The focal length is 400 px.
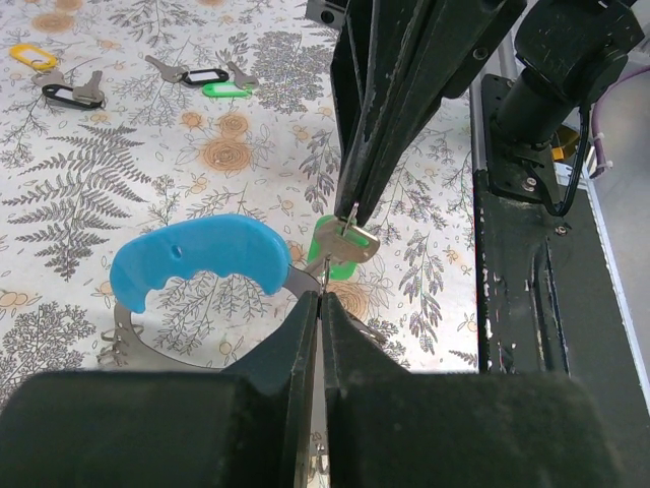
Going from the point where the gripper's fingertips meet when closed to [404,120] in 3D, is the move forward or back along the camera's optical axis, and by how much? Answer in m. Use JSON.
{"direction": "back", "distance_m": 0.024}

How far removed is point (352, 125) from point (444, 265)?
0.200 meters

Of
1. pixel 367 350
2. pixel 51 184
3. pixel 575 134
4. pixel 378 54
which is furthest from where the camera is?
pixel 575 134

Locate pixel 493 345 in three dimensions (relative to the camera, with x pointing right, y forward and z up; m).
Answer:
(0.124, 0.293, -0.071)

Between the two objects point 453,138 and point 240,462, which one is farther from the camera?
point 453,138

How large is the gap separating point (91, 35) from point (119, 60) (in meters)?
0.054

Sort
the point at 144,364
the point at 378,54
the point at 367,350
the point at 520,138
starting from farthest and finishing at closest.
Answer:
1. the point at 520,138
2. the point at 144,364
3. the point at 378,54
4. the point at 367,350

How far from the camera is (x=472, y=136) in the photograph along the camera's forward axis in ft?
1.420

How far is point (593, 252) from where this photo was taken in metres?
0.355

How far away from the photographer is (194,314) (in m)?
0.269

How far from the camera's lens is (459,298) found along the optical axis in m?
0.311

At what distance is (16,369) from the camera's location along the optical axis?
0.764 ft

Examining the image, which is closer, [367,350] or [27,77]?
[367,350]

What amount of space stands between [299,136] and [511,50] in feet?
1.125

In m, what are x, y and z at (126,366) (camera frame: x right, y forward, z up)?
(-0.125, 0.244, -0.073)

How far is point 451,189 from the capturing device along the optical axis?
37.7 cm

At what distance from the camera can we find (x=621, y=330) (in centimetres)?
31.4

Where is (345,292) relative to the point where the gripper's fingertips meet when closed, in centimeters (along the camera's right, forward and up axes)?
(1.8, 14.8, -1.4)

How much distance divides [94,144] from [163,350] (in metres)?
0.198

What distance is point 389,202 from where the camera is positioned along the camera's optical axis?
354 mm

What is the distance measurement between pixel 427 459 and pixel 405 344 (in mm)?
263

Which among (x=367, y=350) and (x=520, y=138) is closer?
(x=367, y=350)

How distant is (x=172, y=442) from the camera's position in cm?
3.0

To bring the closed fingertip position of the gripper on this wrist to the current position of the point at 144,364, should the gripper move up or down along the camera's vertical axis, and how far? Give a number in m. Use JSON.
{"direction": "down", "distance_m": 0.054}

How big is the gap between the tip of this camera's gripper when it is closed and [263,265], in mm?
25

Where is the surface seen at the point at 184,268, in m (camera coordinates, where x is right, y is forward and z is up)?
(-0.063, 0.173, -0.009)

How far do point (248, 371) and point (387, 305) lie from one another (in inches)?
9.07
